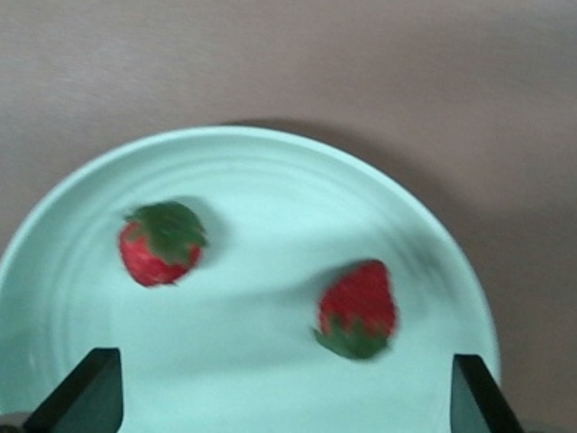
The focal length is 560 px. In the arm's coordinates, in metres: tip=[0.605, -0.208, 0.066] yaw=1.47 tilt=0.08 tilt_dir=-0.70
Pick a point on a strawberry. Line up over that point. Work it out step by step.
Strawberry: pixel (357, 314)
Going straight down, the gripper lands at: (305, 298)
Error right in the image: about 0.021 m
Error up in the image: about 0.004 m
Image right, in the arm's axes = (cos(yaw), sin(yaw)) = (cos(1.47), sin(1.47)) = (0.101, 0.995)
Image up, in the arm's axes = (-sin(yaw), cos(yaw)) = (-0.995, 0.101)
Move = error right * image right + error up * image up = 0.021 * (0.101, 0.995) + 0.004 * (-0.995, 0.101) = (-0.002, 0.021) m
Target = tip + move = (0.605, -0.208) + (-0.002, 0.021) = (0.603, -0.187) m
Length of the move = sqrt((-0.002)^2 + 0.021^2) = 0.021 m
Already lined up (within 0.02 m)? 0.021 >= 0.02, so no
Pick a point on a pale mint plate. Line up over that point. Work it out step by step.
Pale mint plate: pixel (249, 420)
Going straight down, the gripper lands at: (305, 298)
Error right in the image: about -0.026 m
Error up in the image: about -0.057 m
Image right, in the arm's axes = (cos(yaw), sin(yaw)) = (cos(1.47), sin(1.47)) = (0.101, 0.995)
Image up, in the arm's axes = (-sin(yaw), cos(yaw)) = (-0.995, 0.101)
Move = error right * image right + error up * image up = -0.026 * (0.101, 0.995) + (-0.057) * (-0.995, 0.101) = (0.054, -0.032) m
Target = tip + move = (0.605, -0.208) + (0.054, -0.032) = (0.659, -0.240) m
Length of the move = sqrt(0.054^2 + (-0.032)^2) = 0.063 m
Already lined up (within 0.02 m)? 0.063 >= 0.02, so no
